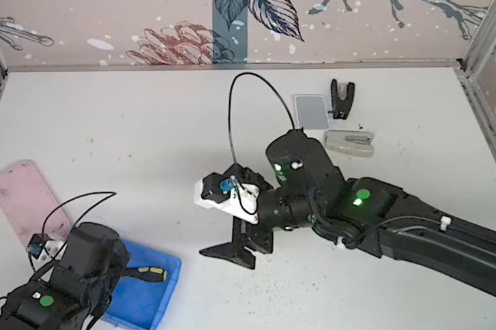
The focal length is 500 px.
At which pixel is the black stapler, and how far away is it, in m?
(340, 107), 1.122 m
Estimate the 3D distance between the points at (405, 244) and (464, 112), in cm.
74.4
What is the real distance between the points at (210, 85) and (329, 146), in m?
0.345
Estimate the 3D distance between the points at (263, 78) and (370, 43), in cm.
74.9
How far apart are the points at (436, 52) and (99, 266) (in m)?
0.987
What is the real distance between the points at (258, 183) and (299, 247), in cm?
28.4
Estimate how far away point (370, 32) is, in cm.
121.1
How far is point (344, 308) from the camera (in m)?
0.870
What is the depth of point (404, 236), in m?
0.531
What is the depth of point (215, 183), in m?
0.627
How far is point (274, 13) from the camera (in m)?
1.176
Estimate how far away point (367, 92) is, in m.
1.193
